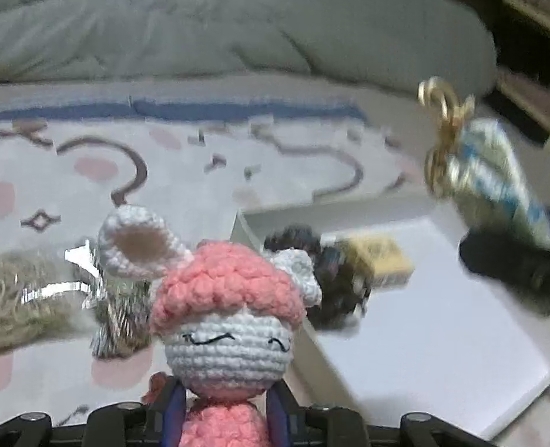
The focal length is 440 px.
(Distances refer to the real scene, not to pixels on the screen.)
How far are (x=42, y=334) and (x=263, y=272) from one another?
0.23m

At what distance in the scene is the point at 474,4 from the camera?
1.24 meters

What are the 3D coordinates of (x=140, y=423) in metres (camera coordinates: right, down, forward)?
(-0.033, 0.050, 0.098)

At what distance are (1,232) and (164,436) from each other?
324 mm

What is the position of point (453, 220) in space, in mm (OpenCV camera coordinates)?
(235, -10, 547)

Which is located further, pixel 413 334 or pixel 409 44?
pixel 409 44

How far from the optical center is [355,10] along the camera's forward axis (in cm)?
98.8

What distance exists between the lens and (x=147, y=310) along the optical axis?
0.972ft

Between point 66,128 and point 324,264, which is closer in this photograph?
point 324,264

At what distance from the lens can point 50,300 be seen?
27.8cm

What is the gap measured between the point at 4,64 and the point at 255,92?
40.3cm

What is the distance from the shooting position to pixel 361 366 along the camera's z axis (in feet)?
1.17

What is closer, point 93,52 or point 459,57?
point 93,52

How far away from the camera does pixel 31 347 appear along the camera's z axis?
26.8 cm

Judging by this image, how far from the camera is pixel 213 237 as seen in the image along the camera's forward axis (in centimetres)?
42.1

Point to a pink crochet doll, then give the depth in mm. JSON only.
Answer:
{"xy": [222, 327], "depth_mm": 128}

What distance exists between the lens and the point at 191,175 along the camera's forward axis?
478mm

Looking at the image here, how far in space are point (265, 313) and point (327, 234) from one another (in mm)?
341
